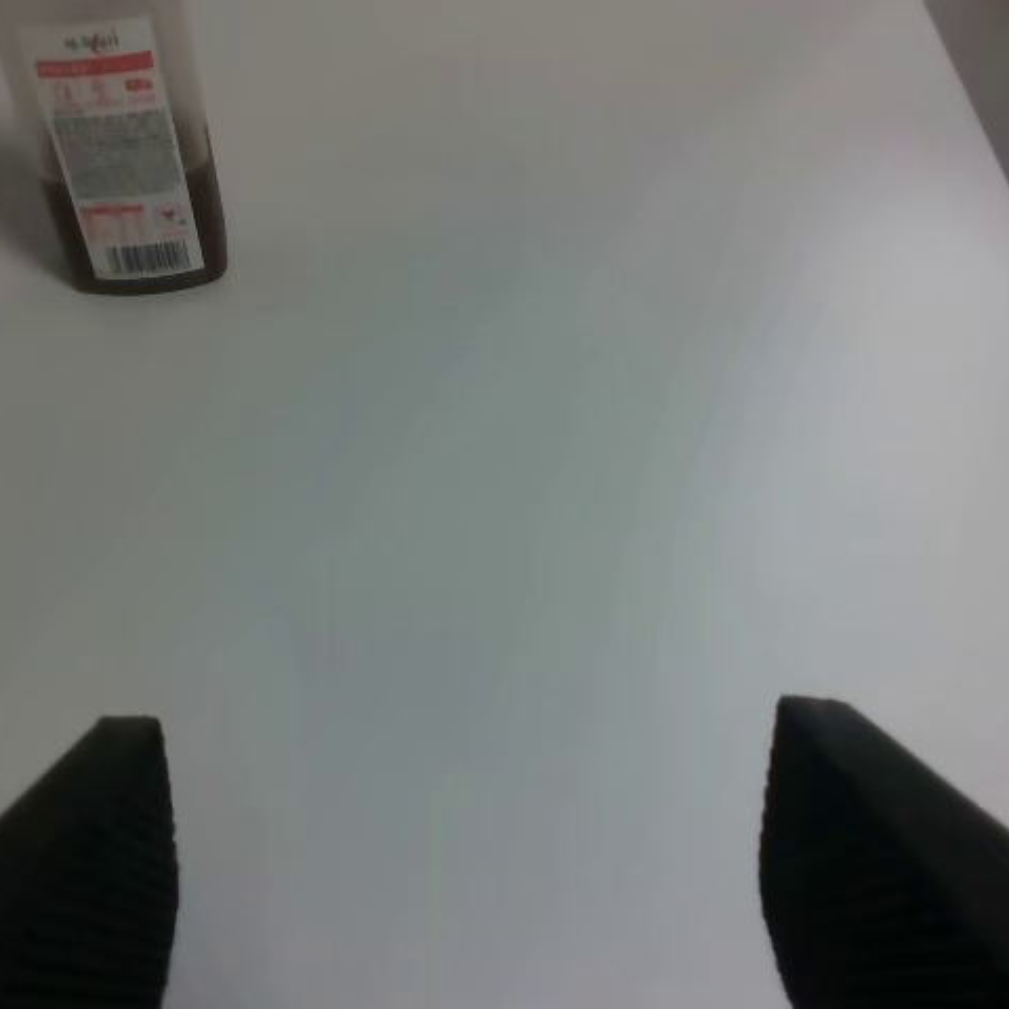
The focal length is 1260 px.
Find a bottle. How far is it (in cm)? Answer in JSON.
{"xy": [101, 74], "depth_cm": 42.1}
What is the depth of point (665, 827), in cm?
36.6
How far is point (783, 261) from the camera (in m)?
0.510
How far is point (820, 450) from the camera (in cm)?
45.1
